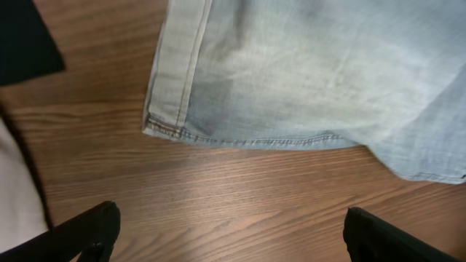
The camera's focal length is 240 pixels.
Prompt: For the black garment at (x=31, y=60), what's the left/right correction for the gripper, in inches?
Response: left: 6.5 inches

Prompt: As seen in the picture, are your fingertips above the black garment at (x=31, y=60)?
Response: no

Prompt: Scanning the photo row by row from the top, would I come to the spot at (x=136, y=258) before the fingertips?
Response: no

